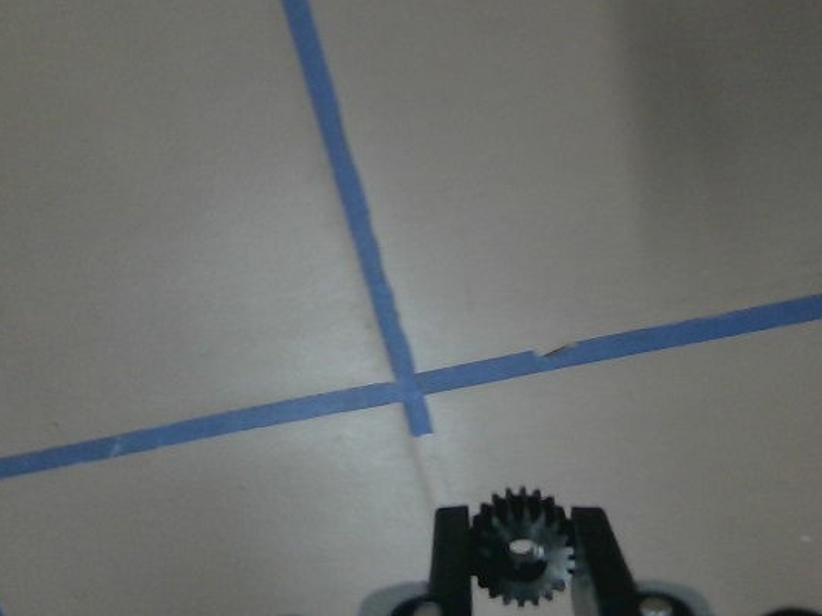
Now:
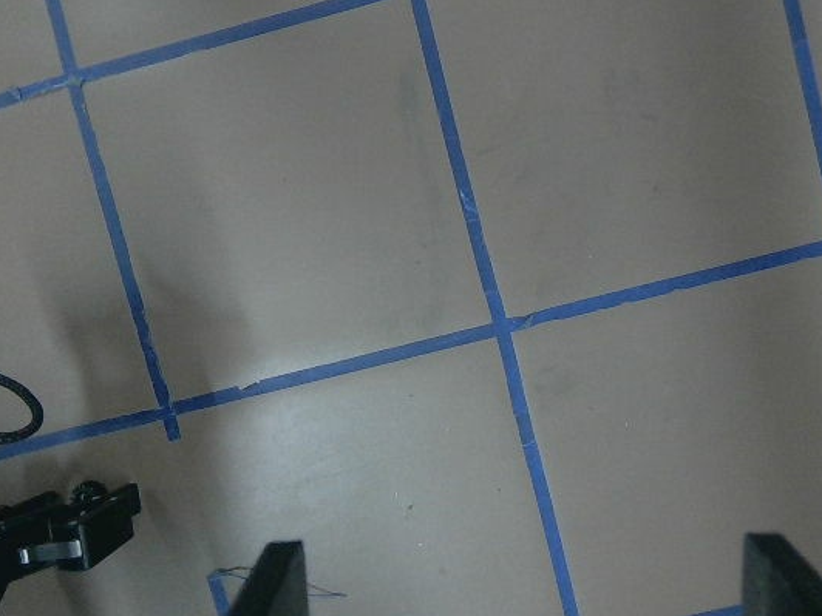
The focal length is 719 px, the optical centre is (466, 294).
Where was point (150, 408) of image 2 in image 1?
[378, 381]
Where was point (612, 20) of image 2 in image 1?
out of view
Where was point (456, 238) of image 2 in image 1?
out of view
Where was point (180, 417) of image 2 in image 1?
[428, 397]
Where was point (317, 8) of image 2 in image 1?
out of view
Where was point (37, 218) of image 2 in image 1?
[172, 39]
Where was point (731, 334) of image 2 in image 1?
out of view
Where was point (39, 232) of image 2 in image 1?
[176, 66]
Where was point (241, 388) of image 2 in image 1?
[539, 353]
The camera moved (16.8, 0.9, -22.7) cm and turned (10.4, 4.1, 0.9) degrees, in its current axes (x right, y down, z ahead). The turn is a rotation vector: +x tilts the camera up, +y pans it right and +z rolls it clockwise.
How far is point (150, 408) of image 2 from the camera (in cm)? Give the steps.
Match in image 1: (378, 381)
Lens distortion: small
Without the rotation = (378, 381) rotated by (-10.4, -4.1, -0.9) degrees = (323, 522)
Disparity in x = 323 - 150 = 173 px
Pixels from centre = 323 - 466 = -143 px
Depth = (focal length · move right - pixels from centre · move ahead) / disparity = (719 · 16.8 - (-143) · (-22.7)) / 173 = (12079.2 - 3246.1) / 173 = 8833.1 / 173 = 51.1 cm
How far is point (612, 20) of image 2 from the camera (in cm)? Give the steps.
Match in image 1: out of view, so can't triangulate
Depth ≈ 47.4 cm
